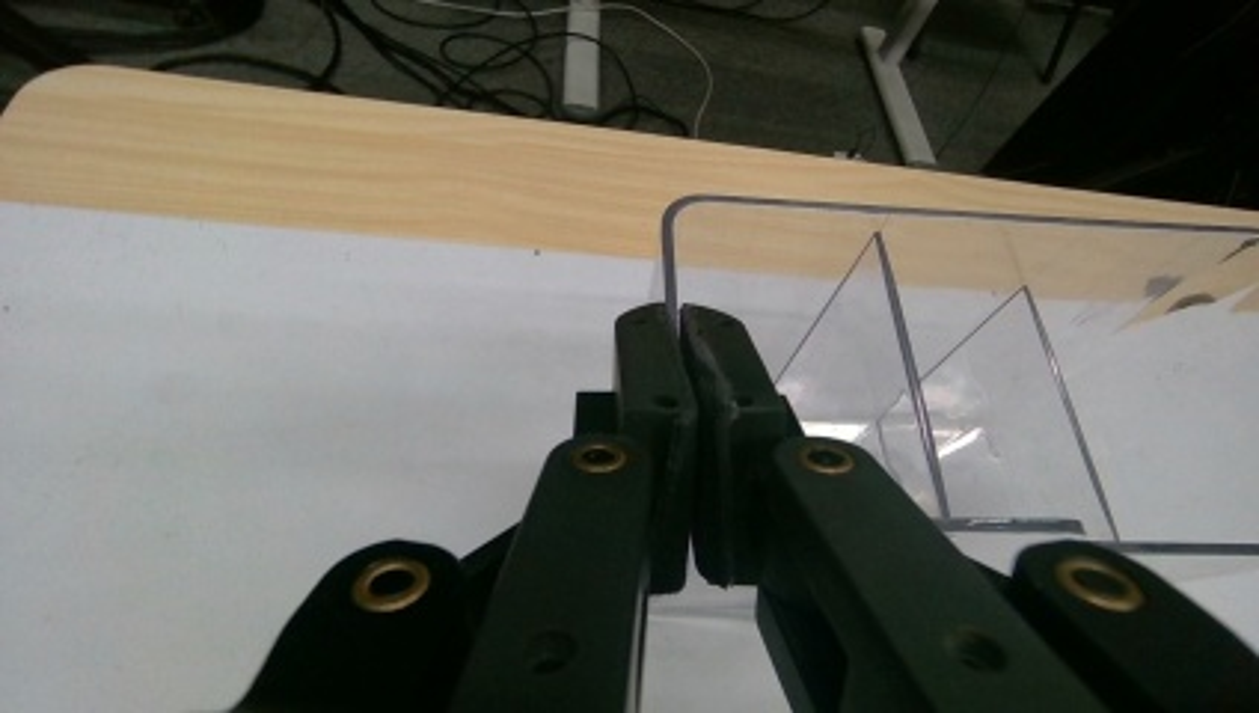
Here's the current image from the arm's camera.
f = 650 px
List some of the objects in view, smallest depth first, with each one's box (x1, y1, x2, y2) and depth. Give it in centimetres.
1. white paper sheet: [0, 205, 787, 710]; 18.3 cm
2. white metal leg: [561, 0, 600, 119]; 138.5 cm
3. black cable: [846, 125, 879, 160]; 146.2 cm
4. white metal leg: [861, 0, 935, 166]; 155.8 cm

